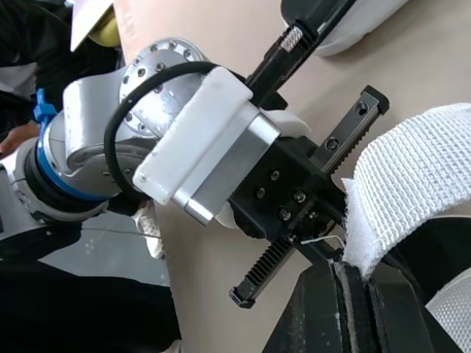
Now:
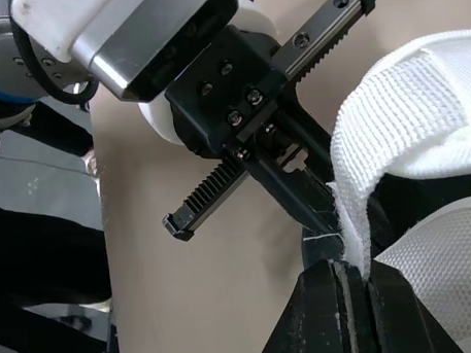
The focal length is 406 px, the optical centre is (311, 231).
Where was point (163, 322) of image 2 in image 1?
out of view
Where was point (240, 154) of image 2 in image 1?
[291, 239]
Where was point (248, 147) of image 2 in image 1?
[296, 232]
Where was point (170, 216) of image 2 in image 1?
[235, 289]
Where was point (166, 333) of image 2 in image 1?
out of view
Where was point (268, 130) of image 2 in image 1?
[311, 216]
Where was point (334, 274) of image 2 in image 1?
on the gripper
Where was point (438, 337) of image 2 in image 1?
on the gripper
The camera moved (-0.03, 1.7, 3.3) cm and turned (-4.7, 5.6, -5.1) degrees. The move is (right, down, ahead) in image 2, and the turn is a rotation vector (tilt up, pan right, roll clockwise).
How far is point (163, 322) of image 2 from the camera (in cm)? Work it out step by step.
In image 1: out of view, so can't triangulate
Depth by eye ≈ 24.6 cm
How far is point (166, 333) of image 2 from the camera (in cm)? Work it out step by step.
In image 1: out of view, so can't triangulate
Depth by eye ≈ 24.3 cm
